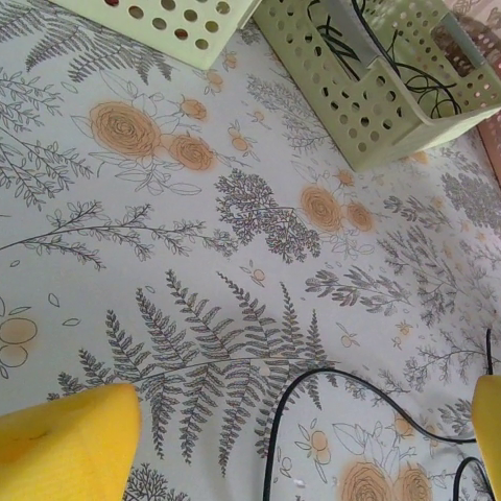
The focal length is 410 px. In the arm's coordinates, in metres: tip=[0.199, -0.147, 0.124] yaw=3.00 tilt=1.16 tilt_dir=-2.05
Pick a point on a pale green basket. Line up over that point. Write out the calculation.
Pale green basket: pixel (372, 115)
Spot straight below the gripper: (144, 457)
Error right in the image ≈ 0.116 m
Error up in the image ≈ 0.253 m
Image right, in the arm's axes = (cos(yaw), sin(yaw)) = (cos(3.00), sin(3.00)) = (-0.990, 0.141)
Image up, in the arm's axes = (-sin(yaw), cos(yaw)) = (-0.141, -0.990)
Move = error right · image right + error up · image up = 0.116 · (-0.990, 0.141) + 0.253 · (-0.141, -0.990) = (-0.151, -0.234) m
Target = tip + move = (0.199, -0.147) + (-0.151, -0.234) = (0.048, -0.381) m
Length of the move = √((-0.151)² + (-0.234)²) = 0.278 m
Already lined up (within 0.02 m)? 0.278 ≥ 0.02, so no
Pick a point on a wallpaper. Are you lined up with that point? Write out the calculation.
Wallpaper: pixel (172, 235)
Spot straight below the gripper: (144, 457)
Error right in the image ≈ -0.008 m (measured parallel to the ground, though from here the point appears right of the landing spot)
Error up in the image ≈ 0.110 m
Image right, in the arm's axes = (cos(yaw), sin(yaw)) = (cos(3.00), sin(3.00)) = (-0.990, 0.141)
Image up, in the arm's axes = (-sin(yaw), cos(yaw)) = (-0.141, -0.990)
Move = error right · image right + error up · image up = -0.008 · (-0.990, 0.141) + 0.110 · (-0.141, -0.990) = (-0.008, -0.110) m
Target = tip + move = (0.199, -0.147) + (-0.008, -0.110) = (0.191, -0.257) m
Length of the move = √((-0.008)² + (-0.110)²) = 0.110 m
Lined up (within 0.02 m)? 0.110 ≥ 0.02, so no
